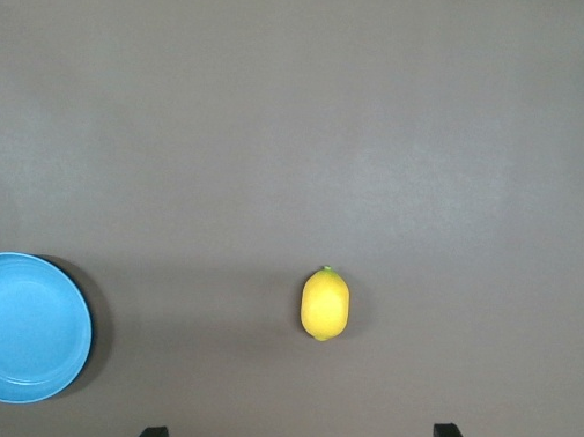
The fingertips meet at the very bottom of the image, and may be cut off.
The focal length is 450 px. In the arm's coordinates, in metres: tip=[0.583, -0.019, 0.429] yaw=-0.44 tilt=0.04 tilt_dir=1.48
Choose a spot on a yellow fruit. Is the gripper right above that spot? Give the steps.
Yellow fruit: pixel (325, 297)
Where the gripper would land: (324, 291)
Error right in the picture ≈ 0.001 m
Error up in the picture ≈ -0.006 m
Picture right, in the arm's axes = (cos(yaw), sin(yaw)) = (cos(-0.44), sin(-0.44)) = (0.905, -0.426)
Picture up, in the arm's axes = (-sin(yaw), cos(yaw)) = (0.426, 0.905)
Move = error right × picture right + error up × picture up = 0.001 × (0.905, -0.426) + (-0.006) × (0.426, 0.905) = (-0.002, -0.006) m
Goal = tip + move = (0.583, -0.019) + (-0.002, -0.006) = (0.581, -0.025) m
Length of the move = √((-0.002)² + (-0.006)²) = 0.006 m
Lined up (within 0.02 m)? 0.006 < 0.02, so yes
